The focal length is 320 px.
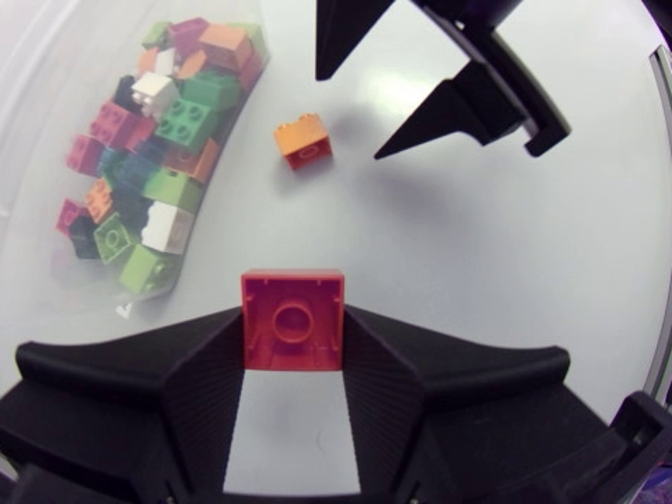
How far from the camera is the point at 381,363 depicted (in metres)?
0.065

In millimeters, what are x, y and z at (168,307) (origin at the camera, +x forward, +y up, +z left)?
(217, -45, 126)

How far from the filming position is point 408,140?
0.151 meters

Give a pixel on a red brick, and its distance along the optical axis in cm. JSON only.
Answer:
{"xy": [293, 321], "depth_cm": 10.0}

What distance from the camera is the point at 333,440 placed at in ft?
0.660

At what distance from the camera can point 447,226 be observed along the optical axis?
0.210m

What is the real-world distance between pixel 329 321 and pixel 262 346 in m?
0.023

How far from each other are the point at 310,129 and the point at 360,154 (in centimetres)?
4.5

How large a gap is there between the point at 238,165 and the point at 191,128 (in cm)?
6.0

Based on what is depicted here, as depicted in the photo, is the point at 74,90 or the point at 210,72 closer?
the point at 74,90

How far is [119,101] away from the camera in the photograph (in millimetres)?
98

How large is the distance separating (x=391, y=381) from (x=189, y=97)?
172 millimetres

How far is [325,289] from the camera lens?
9.9cm

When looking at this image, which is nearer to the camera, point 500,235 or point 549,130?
point 549,130

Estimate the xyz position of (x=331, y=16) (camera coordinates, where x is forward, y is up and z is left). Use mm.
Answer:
(135, 125, -2)

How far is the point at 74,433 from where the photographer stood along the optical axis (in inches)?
1.13

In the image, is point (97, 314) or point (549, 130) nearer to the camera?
point (549, 130)

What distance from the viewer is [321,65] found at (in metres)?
0.171
